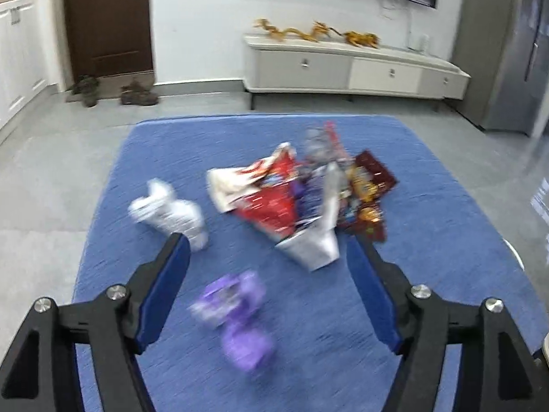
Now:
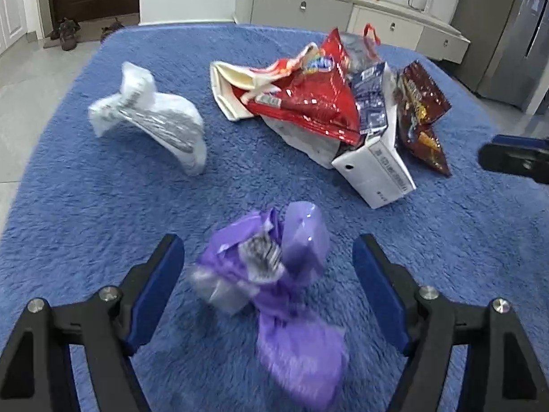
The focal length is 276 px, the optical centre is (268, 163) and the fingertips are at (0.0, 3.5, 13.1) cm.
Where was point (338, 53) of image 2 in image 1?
[290, 167]
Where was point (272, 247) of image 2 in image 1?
[233, 296]
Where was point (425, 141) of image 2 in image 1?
[366, 215]
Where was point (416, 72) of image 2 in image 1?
[364, 159]
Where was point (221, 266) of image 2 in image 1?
[208, 301]
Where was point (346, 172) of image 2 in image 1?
[285, 252]
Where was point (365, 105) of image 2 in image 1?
[310, 201]
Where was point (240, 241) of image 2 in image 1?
[218, 293]
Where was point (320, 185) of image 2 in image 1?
[276, 256]
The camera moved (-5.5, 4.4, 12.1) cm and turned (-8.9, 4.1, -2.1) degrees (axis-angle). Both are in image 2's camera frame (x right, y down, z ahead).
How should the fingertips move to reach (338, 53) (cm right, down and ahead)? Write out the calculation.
In image 1: (290, 167)
Lens distortion: too large to triangulate
Depth ≈ 19.0 cm
Right of the camera ≈ 5.3 cm
Down from the camera ≈ -8.2 cm
Offset = (right, down, depth) − fingertips = (5.3, -8.2, 19.0) − (0.0, 3.5, 13.1) = (5.3, -11.7, 5.9) cm
Between the fingers? no
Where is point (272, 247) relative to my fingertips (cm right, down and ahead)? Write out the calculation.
In image 1: (233, 296)
Lens distortion: too large to triangulate
Depth ≈ 11.5 cm
Right of the camera = (x − centre x) × depth ÷ focal length = (272 − 268) × 11.5 ÷ 276 = 0.2 cm
Down from the camera = (y − centre y) × depth ÷ focal length = (247 − 163) × 11.5 ÷ 276 = 3.5 cm
Offset = (right, down, depth) − fingertips = (0.2, 3.5, 11.5) − (0.0, 3.5, 13.1) = (0.2, 0.0, -1.6) cm
Between the fingers? yes
